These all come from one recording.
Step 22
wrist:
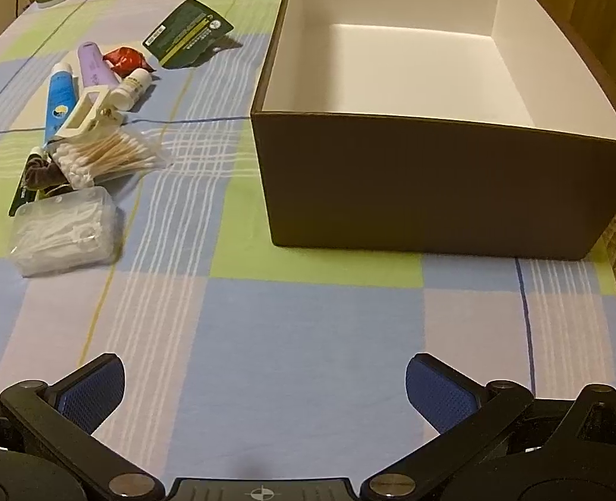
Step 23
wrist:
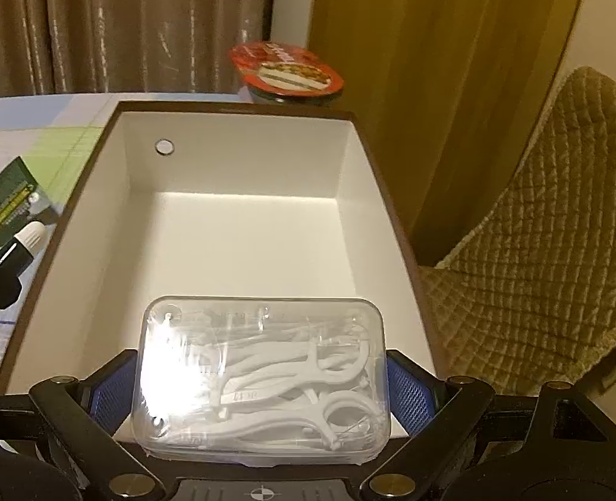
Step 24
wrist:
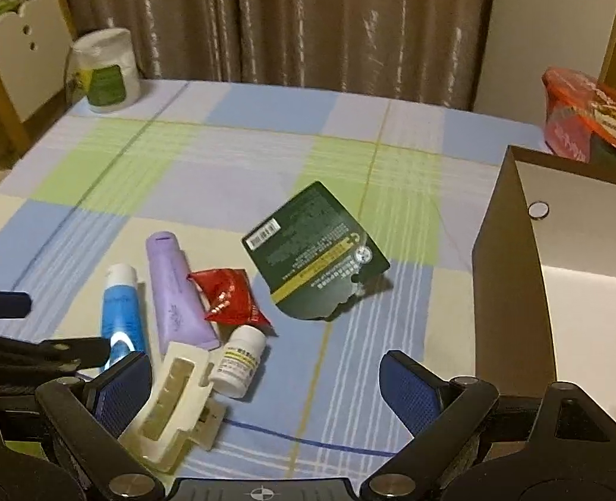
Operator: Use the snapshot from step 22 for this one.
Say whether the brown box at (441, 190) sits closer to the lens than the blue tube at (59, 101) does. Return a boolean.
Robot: true
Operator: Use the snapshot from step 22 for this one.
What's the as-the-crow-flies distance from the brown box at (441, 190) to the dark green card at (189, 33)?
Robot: 38.4cm
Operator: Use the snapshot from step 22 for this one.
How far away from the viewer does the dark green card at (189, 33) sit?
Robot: 47.7cm
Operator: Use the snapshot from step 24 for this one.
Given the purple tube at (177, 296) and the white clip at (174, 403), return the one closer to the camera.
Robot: the white clip
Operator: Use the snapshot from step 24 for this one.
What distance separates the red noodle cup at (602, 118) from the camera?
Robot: 40.9cm
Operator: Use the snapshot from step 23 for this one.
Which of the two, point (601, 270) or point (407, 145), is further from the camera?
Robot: point (407, 145)
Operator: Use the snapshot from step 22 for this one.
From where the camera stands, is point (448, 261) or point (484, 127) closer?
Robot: point (484, 127)
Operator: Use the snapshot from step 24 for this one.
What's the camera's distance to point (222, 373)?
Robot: 28.7cm
